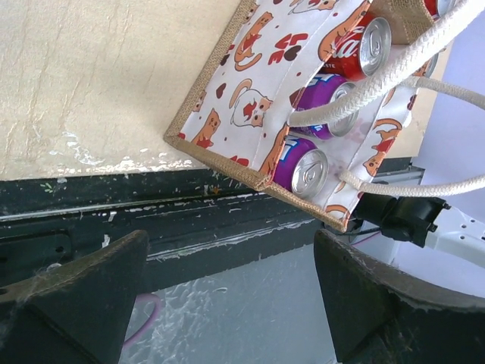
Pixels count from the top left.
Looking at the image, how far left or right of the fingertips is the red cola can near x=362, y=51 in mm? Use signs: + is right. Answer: 119
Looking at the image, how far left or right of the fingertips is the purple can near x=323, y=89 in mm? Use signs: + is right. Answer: 82
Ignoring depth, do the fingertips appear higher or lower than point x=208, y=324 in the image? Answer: higher
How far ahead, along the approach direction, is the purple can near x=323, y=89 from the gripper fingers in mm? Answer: 169
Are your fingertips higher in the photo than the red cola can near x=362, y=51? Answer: no
